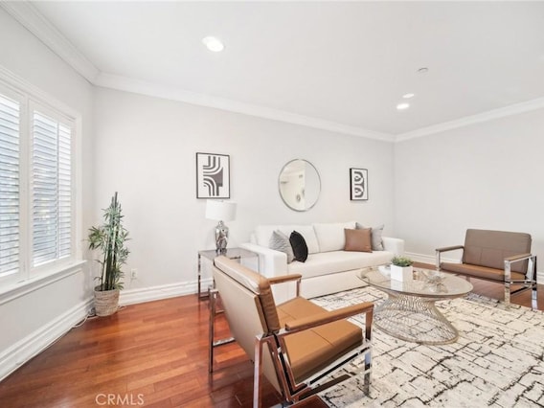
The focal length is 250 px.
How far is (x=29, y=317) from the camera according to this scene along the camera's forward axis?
1.83 metres

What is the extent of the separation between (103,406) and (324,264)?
249 cm

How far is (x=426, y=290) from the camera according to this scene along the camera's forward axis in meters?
2.24

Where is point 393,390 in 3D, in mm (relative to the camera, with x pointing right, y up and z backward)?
(770, -1194, -1613)

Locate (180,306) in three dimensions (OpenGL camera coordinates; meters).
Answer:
(-1.10, -1.22, -2.88)

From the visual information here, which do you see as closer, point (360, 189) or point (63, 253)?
point (63, 253)

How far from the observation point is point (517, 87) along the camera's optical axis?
3370 mm

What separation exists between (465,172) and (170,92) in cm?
509

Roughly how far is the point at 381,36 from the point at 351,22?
0.38 metres

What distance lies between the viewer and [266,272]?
9.54 feet

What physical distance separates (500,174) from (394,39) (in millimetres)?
3369

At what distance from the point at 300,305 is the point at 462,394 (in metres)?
1.10

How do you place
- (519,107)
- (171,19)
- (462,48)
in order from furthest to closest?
(519,107) → (462,48) → (171,19)

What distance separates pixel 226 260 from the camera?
1576mm

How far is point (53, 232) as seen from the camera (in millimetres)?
2148

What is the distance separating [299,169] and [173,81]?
7.68 ft

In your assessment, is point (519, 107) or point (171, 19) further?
point (519, 107)

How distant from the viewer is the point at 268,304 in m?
1.19

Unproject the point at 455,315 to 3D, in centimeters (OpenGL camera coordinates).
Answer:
(195, -119, -272)

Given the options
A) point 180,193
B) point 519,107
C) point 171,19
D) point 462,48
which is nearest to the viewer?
point 171,19

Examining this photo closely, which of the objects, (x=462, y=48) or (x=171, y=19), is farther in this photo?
(x=462, y=48)

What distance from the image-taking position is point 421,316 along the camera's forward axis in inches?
105

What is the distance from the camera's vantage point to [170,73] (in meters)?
2.79
